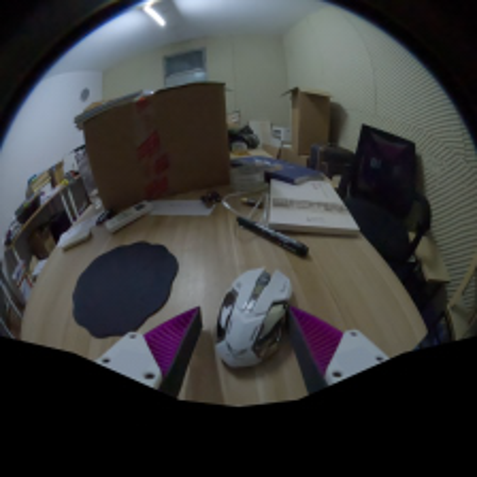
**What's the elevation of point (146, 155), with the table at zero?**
13.3 cm.

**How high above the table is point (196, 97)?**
26.4 cm.

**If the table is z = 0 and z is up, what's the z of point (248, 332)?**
5.9 cm.

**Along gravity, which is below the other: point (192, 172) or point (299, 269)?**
Point (299, 269).

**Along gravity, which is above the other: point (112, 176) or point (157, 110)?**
Point (157, 110).

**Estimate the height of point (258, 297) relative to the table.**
6.6 cm.

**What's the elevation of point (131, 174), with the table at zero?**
9.4 cm.

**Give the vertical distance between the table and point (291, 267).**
0.0 cm.

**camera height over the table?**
19.7 cm.

